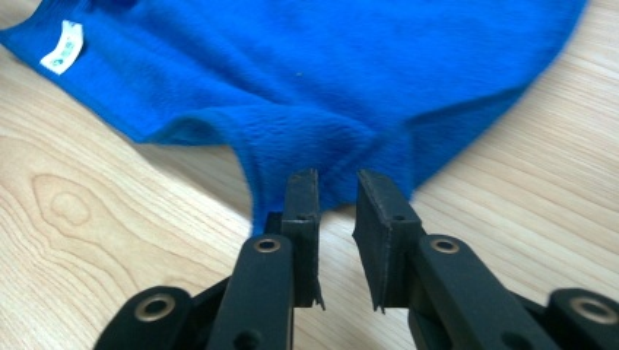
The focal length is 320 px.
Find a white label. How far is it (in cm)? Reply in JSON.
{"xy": [59, 60], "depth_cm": 20.1}
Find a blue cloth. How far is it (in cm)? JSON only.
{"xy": [340, 86], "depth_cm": 16.4}
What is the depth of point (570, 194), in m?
0.137
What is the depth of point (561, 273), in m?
0.123
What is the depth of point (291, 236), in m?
0.074
